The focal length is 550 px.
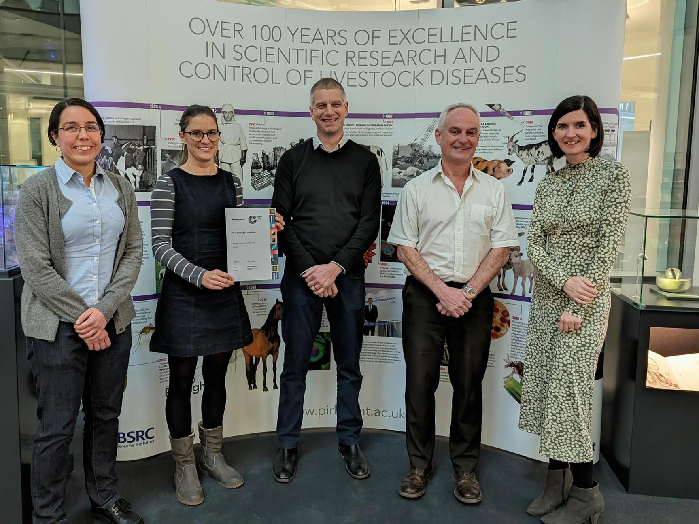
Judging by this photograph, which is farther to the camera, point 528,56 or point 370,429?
point 370,429

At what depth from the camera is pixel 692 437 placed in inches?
118

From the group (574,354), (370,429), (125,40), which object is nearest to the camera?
(574,354)

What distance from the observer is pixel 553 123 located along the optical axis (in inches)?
101

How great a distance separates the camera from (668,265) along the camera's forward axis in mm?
3107

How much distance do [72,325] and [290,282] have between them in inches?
46.2

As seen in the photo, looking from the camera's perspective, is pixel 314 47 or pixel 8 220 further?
pixel 314 47

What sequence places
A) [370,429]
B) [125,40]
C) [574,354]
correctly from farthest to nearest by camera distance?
[370,429]
[125,40]
[574,354]

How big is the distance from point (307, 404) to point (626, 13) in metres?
3.50

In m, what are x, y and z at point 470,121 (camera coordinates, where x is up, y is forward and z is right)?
(0.72, 2.80, 0.62)

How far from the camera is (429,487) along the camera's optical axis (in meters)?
3.06

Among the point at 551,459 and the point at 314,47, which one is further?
the point at 314,47

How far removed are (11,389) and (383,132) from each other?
8.24 feet

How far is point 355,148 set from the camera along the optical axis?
3.15 m

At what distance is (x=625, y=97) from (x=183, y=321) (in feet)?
12.0

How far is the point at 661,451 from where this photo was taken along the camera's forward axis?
3024mm

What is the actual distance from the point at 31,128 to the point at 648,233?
4.50 m

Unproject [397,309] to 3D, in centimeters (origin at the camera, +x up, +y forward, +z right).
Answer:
(-32, 371, 33)

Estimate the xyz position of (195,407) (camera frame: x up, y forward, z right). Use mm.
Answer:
(-952, 3572, -1010)

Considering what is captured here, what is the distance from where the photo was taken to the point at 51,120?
7.53 ft

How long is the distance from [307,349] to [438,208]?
1087mm

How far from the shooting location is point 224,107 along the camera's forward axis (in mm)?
3431

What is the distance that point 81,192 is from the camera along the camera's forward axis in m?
2.32
